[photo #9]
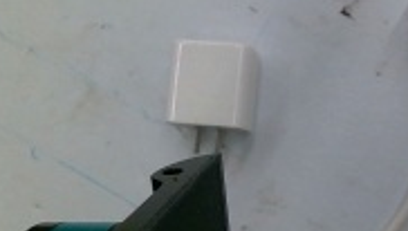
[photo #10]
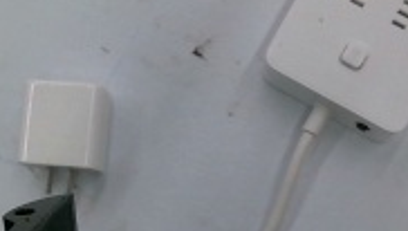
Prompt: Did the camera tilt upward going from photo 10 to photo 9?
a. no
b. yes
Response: a

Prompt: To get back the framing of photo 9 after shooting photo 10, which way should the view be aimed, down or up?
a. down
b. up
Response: a

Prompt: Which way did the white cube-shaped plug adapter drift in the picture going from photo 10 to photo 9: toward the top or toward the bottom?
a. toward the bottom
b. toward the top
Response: b

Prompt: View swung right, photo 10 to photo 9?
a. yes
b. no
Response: b

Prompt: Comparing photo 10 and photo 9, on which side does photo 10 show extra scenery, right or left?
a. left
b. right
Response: b

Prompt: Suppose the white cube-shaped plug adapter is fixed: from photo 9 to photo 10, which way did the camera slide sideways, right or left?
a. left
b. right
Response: b

